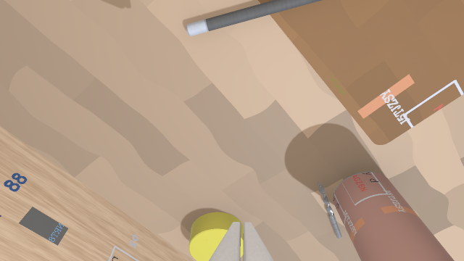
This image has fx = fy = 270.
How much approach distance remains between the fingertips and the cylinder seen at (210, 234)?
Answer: around 11.0cm
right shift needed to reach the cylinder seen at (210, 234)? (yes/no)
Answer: no
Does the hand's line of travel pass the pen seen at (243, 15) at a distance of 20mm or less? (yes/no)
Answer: no
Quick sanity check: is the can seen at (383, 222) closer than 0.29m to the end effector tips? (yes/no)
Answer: yes
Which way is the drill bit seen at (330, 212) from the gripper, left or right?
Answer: right
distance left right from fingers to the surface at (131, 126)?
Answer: left: 8.8cm
